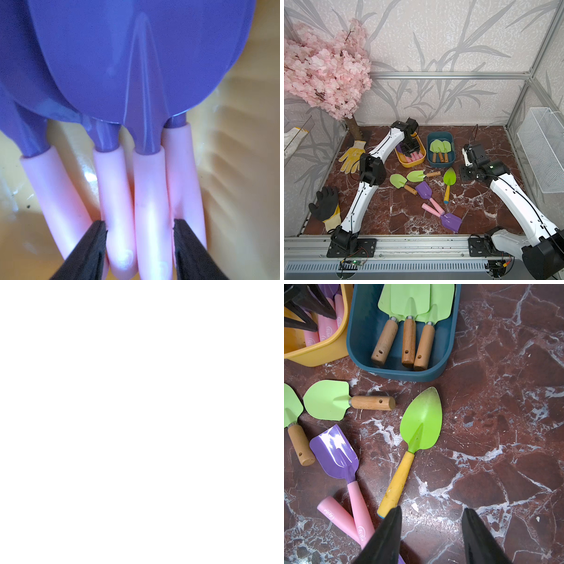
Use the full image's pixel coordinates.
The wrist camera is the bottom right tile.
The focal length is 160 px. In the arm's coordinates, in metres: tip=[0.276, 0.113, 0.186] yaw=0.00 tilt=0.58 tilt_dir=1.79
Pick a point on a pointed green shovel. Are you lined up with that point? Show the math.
Pointed green shovel: at (421, 419)
Spot straight below the gripper: (446, 467)
Gap right in the picture ≈ -0.044 m
Gap up in the picture ≈ 0.078 m
Picture right, in the arm's axes = (cos(yaw), sin(yaw)) = (cos(0.00), sin(0.00)) = (1.000, 0.000)
Picture up, in the arm's axes = (-sin(yaw), cos(yaw)) = (0.000, 1.000)
Move = gap right × picture right + gap up × picture up = -0.044 × (1.000, 0.000) + 0.078 × (0.000, 1.000) = (-0.044, 0.078) m
New position = tip + move = (0.276, 0.113) + (-0.044, 0.078) = (0.232, 0.191) m
Length of the move = √((-0.044)² + 0.078²) = 0.090 m
Lined up (within 0.02 m)? 0.090 ≥ 0.02, so no
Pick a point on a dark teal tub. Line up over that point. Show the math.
Dark teal tub: at (396, 375)
Spot straight below the gripper: (446, 467)
Gap right in the picture ≈ -0.072 m
Gap up in the picture ≈ 0.135 m
Picture right, in the arm's axes = (cos(yaw), sin(yaw)) = (cos(0.00), sin(0.00)) = (1.000, 0.000)
Picture up, in the arm's axes = (-sin(yaw), cos(yaw)) = (0.000, 1.000)
Move = gap right × picture right + gap up × picture up = -0.072 × (1.000, 0.000) + 0.135 × (0.000, 1.000) = (-0.072, 0.135) m
New position = tip + move = (0.276, 0.113) + (-0.072, 0.135) = (0.204, 0.248) m
Length of the move = √((-0.072)² + 0.135²) = 0.153 m
Lined up before moving (within 0.02 m)? 0.153 ≥ 0.02, so no
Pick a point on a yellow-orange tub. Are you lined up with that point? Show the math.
Yellow-orange tub: at (309, 354)
Spot straight below the gripper: (446, 467)
Gap right in the picture ≈ -0.227 m
Gap up in the picture ≈ 0.176 m
Picture right, in the arm's axes = (cos(yaw), sin(yaw)) = (cos(0.00), sin(0.00)) = (1.000, 0.000)
Picture up, in the arm's axes = (-sin(yaw), cos(yaw)) = (0.000, 1.000)
Move = gap right × picture right + gap up × picture up = -0.227 × (1.000, 0.000) + 0.176 × (0.000, 1.000) = (-0.227, 0.176) m
New position = tip + move = (0.276, 0.113) + (-0.227, 0.176) = (0.049, 0.289) m
Length of the move = √((-0.227)² + 0.176²) = 0.287 m
Lined up (within 0.02 m)? 0.287 ≥ 0.02, so no
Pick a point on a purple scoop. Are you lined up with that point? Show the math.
Purple scoop: at (336, 448)
Spot straight below the gripper: (446, 467)
Gap right in the picture ≈ -0.198 m
Gap up in the picture ≈ 0.028 m
Picture right, in the arm's axes = (cos(yaw), sin(yaw)) = (cos(0.00), sin(0.00)) = (1.000, 0.000)
Picture up, in the arm's axes = (-sin(yaw), cos(yaw)) = (0.000, 1.000)
Move = gap right × picture right + gap up × picture up = -0.198 × (1.000, 0.000) + 0.028 × (0.000, 1.000) = (-0.198, 0.028) m
New position = tip + move = (0.276, 0.113) + (-0.198, 0.028) = (0.078, 0.141) m
Length of the move = √((-0.198)² + 0.028²) = 0.200 m
Lined up (within 0.02 m)? 0.200 ≥ 0.02, so no
